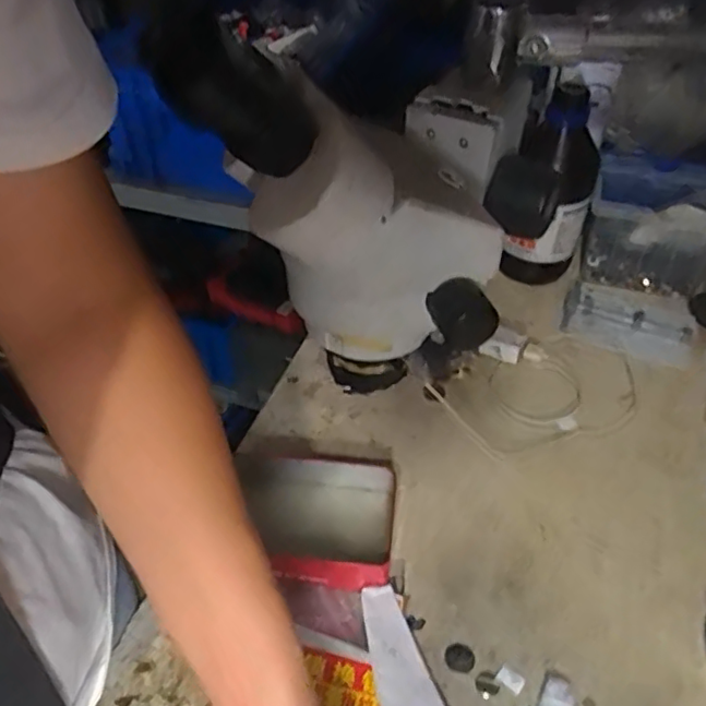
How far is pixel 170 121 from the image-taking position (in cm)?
77.2

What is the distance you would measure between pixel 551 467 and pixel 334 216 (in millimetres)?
306

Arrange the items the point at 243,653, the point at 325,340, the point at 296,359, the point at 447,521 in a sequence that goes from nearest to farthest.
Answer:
the point at 243,653, the point at 325,340, the point at 447,521, the point at 296,359

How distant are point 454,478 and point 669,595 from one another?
167 mm

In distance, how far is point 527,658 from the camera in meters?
0.405

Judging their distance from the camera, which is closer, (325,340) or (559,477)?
(325,340)

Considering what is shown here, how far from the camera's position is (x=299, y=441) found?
0.533 meters

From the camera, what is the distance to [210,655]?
0.895ft

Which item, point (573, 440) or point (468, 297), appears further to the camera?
point (573, 440)

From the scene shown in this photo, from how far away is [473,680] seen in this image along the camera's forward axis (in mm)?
398

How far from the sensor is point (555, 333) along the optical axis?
625 mm

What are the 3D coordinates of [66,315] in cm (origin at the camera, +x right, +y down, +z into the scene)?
(-12.2, -1.5, 27.6)

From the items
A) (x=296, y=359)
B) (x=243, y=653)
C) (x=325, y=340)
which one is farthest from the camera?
(x=296, y=359)

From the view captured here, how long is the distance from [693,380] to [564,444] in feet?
0.461

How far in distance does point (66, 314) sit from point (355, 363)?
0.197 meters

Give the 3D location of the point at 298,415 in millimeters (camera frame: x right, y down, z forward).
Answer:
(-47, 55, 557)

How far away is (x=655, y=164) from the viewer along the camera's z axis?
66.7cm

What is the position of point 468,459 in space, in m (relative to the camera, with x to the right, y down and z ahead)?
(0.093, 0.088, 0.527)

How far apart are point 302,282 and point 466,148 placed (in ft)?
0.505

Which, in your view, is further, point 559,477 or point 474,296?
point 559,477

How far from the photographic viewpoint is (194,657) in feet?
0.911

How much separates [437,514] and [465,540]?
0.028 meters

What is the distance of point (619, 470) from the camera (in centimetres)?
51.9
